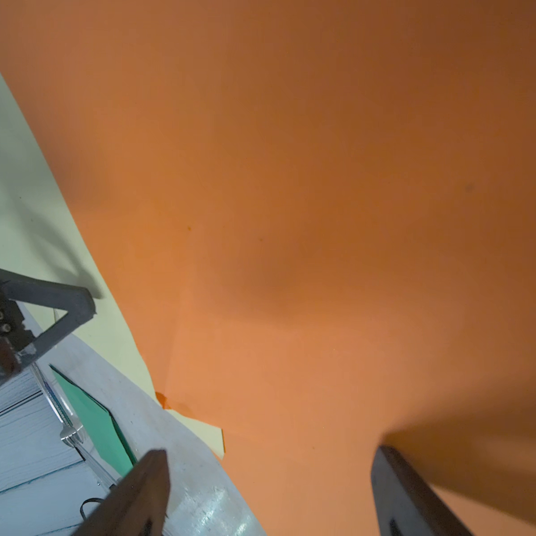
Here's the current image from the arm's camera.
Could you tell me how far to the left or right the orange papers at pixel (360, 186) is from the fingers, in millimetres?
right by 17
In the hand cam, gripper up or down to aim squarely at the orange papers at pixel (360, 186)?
up
